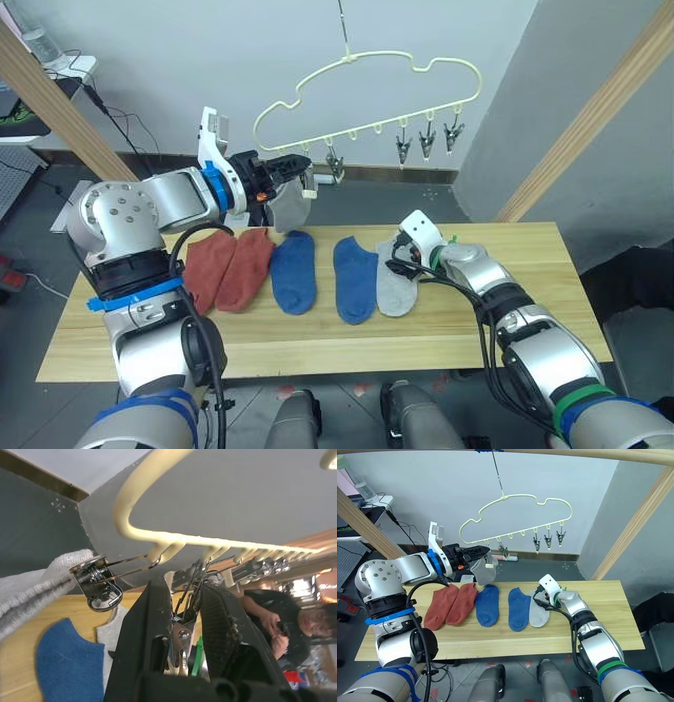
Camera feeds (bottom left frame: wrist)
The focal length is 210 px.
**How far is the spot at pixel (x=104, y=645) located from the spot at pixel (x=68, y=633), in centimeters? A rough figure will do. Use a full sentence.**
Measured in 3D, the distance from the spot at pixel (x=104, y=645) to the spot at pixel (x=68, y=633) is 6 centimeters.

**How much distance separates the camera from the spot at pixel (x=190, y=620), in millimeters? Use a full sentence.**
In camera coordinates, the spot at pixel (x=190, y=620) has a depth of 110 millimeters.

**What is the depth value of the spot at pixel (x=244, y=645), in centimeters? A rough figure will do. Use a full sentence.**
The spot at pixel (x=244, y=645) lies at roughly 6 centimeters from the camera.

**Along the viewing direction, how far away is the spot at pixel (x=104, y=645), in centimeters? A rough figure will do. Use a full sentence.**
The estimated depth of the spot at pixel (x=104, y=645) from the camera is 33 centimeters.

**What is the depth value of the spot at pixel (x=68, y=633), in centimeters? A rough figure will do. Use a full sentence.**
The spot at pixel (x=68, y=633) is at a depth of 30 centimeters.

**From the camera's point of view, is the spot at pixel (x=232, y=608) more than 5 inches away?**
nope

